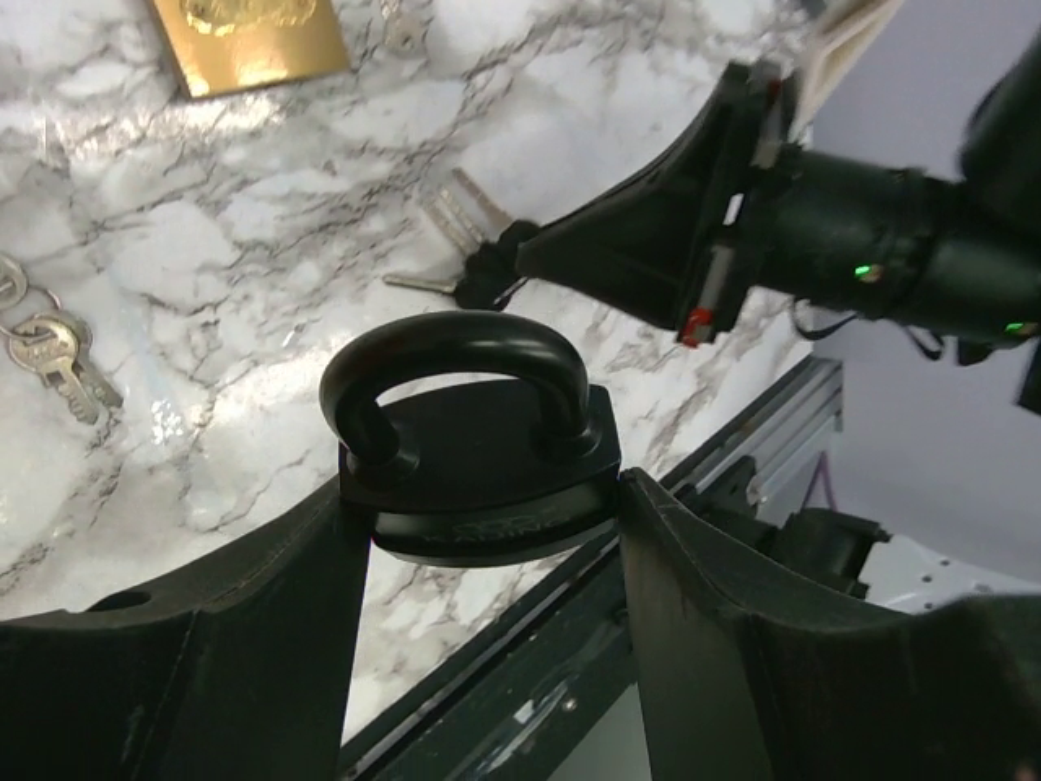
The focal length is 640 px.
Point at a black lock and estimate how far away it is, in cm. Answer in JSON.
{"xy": [493, 472], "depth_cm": 11.1}
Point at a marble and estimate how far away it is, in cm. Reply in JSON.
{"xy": [222, 235], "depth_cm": 24.7}
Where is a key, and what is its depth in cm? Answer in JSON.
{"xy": [49, 353], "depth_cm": 21.5}
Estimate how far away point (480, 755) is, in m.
0.410
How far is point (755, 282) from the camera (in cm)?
25.4
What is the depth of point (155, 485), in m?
0.246
